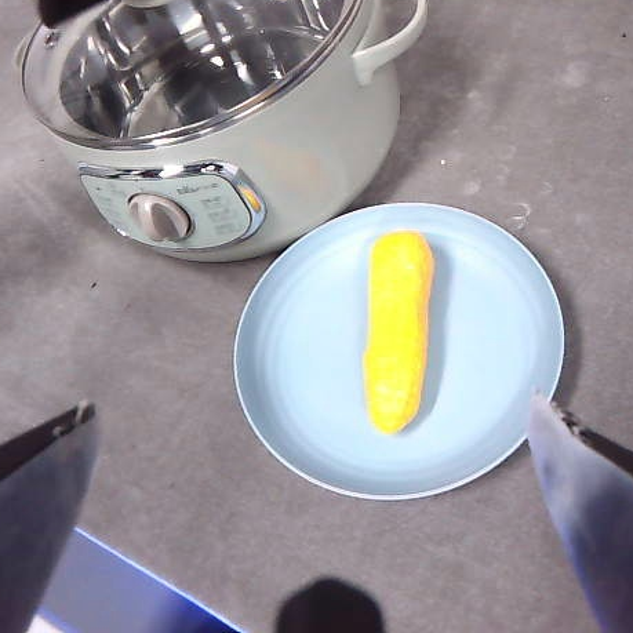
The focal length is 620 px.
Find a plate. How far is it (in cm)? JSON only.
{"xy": [488, 330], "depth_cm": 38.6}
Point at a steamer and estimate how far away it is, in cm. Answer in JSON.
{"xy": [309, 137], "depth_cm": 38.2}
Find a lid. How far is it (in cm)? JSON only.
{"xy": [200, 42], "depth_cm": 52.1}
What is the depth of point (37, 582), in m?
0.11
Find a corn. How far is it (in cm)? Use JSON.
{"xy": [399, 330], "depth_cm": 36.7}
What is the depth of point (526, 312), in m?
0.38
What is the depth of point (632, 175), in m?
0.42
